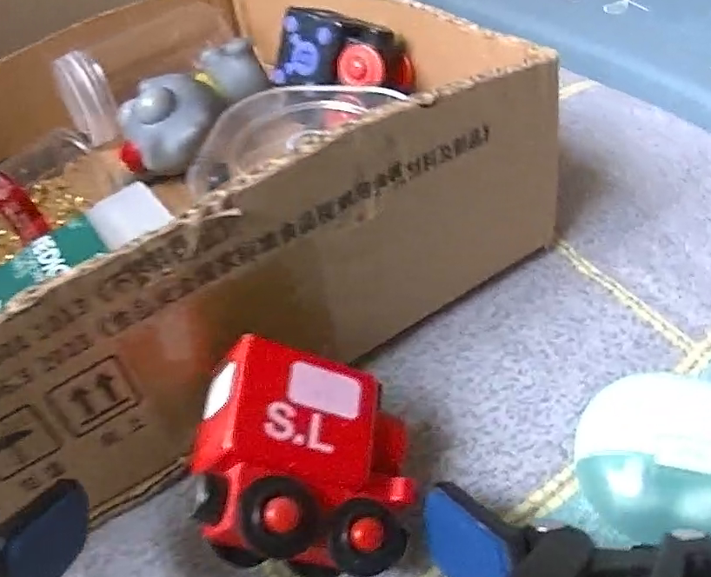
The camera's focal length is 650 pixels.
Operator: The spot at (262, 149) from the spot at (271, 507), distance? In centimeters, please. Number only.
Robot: 13.1
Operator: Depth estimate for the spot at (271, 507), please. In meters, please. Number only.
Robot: 0.130
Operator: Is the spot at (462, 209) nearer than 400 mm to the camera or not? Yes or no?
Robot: Yes
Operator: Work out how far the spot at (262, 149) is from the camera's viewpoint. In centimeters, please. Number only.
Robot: 22.0
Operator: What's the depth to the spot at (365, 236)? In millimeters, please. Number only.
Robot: 174
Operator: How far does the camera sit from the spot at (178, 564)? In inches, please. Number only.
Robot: 6.3
